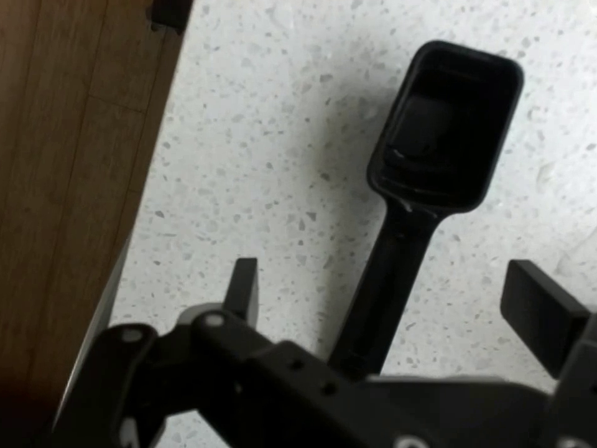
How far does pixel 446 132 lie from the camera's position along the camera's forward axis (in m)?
0.17

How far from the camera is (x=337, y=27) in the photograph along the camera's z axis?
17.2cm

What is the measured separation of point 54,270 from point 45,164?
0.918ft

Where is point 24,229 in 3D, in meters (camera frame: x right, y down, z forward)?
(-0.699, 0.015, 1.157)

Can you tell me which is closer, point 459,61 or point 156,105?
point 459,61

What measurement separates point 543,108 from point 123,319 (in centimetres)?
19.6

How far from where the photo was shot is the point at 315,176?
18.6cm

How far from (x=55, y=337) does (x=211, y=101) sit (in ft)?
4.21

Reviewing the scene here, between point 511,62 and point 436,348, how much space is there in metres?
0.12

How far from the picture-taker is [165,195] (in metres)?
0.19

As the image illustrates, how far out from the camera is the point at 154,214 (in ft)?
0.62

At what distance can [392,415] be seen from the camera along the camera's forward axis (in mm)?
75

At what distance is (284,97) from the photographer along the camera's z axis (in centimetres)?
17.8

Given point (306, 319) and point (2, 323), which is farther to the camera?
point (2, 323)

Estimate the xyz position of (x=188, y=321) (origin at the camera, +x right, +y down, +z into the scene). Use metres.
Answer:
(-0.028, 0.025, 0.115)

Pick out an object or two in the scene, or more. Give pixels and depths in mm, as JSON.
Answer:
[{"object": "countertop", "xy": [240, 205], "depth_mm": 189}, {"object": "black measuring cup", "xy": [411, 218], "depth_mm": 171}]

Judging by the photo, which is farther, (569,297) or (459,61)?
(459,61)

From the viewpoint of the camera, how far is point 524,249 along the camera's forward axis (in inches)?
7.72
